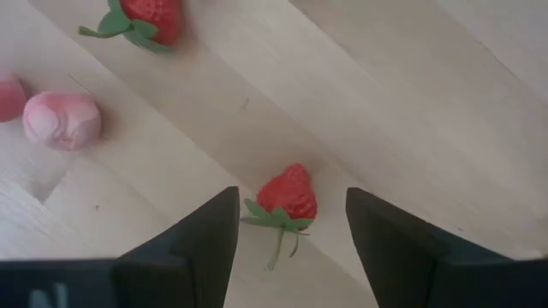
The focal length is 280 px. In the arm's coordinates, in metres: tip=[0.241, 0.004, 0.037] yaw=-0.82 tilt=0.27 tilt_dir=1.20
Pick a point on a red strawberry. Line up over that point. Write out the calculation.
Red strawberry: at (288, 196)
Going straight down, the gripper lands at: (301, 180)
Offset right in the image ≈ -0.005 m
Offset up in the image ≈ -0.006 m
Image right, in the arm's axes = (cos(yaw), sin(yaw)) = (cos(-0.82), sin(-0.82)) = (0.682, -0.731)
Image up, in the arm's axes = (-sin(yaw), cos(yaw)) = (0.731, 0.682)
Move = offset right · image right + offset up · image up = -0.005 · (0.682, -0.731) + (-0.006) · (0.731, 0.682) = (-0.008, 0.000) m
Goal = tip + move = (0.241, 0.004) + (-0.008, 0.000) = (0.233, 0.004) m
Distance to move = √((-0.008)² + 0.000²) = 0.008 m
Lined up before the move (within 0.02 m)? 0.008 < 0.02, so yes
